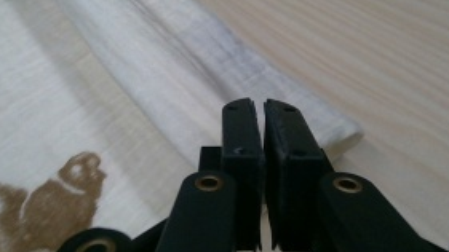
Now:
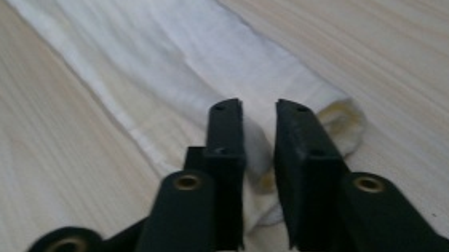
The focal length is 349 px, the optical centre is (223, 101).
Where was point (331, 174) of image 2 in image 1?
on the gripper
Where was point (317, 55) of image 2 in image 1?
hidden
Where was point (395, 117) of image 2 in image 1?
hidden
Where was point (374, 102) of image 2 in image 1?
hidden
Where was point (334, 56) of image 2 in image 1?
hidden
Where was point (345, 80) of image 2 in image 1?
hidden
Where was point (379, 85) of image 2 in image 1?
hidden
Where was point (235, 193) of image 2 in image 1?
on the gripper
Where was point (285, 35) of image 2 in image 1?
hidden
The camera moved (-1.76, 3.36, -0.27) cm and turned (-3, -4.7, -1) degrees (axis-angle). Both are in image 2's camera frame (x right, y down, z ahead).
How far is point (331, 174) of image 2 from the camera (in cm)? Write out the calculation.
Match in image 1: it moves with the camera, so can't triangulate
Depth by eye ≈ 7.1 cm
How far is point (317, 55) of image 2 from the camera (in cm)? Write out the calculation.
Match in image 1: hidden, so can't triangulate
Depth by eye ≈ 17.6 cm
